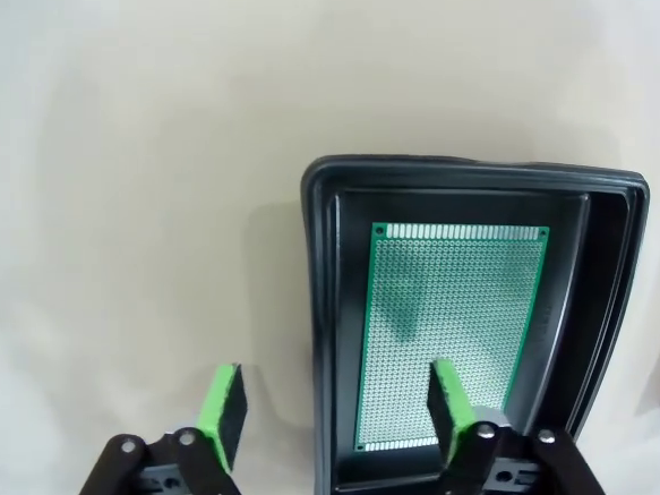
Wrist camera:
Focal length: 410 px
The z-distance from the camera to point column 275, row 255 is 156 millimeters.
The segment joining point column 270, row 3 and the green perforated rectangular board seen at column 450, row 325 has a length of 148 millimeters.
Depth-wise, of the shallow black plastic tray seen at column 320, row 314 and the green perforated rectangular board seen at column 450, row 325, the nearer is the shallow black plastic tray.
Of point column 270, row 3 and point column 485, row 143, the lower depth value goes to point column 270, row 3.
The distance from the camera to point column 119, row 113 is 132 millimeters.
